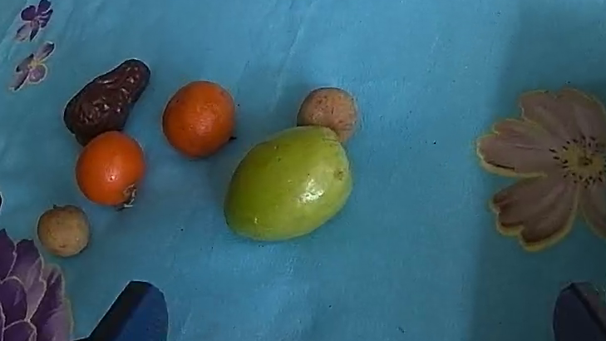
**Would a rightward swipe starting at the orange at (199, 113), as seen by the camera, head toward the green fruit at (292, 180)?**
yes

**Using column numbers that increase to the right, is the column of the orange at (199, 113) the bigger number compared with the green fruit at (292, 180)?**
no

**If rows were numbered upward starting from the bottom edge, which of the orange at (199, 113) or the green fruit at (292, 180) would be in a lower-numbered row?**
the green fruit

